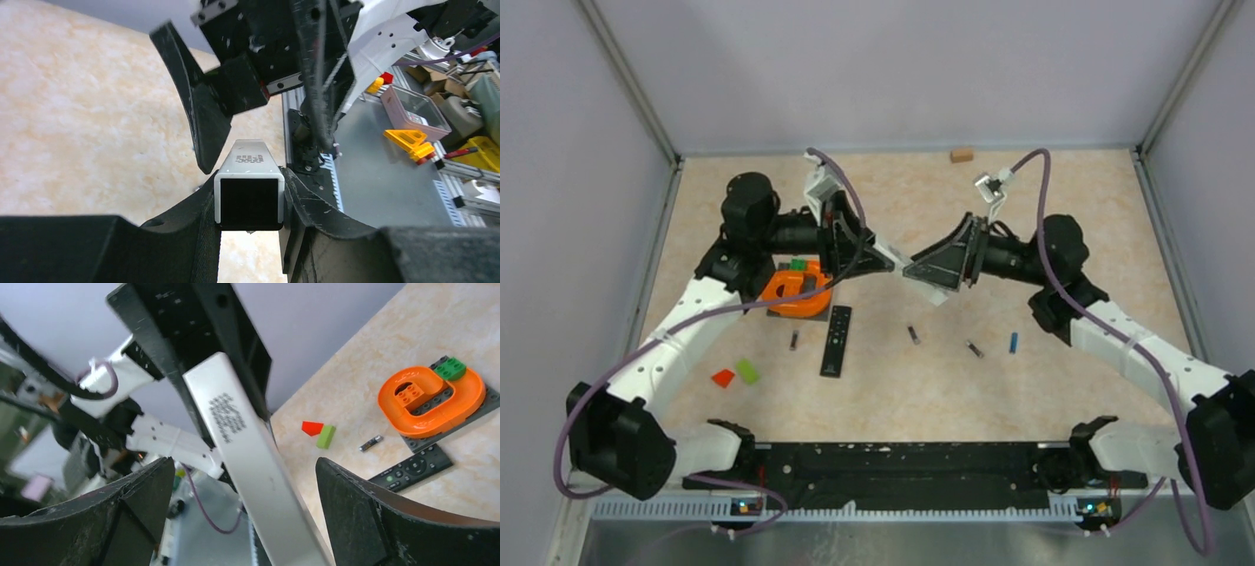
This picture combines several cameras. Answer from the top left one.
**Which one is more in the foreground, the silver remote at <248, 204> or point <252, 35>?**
The silver remote at <248, 204>

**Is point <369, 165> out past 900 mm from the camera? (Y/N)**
N

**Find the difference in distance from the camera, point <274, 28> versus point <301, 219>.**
105 mm

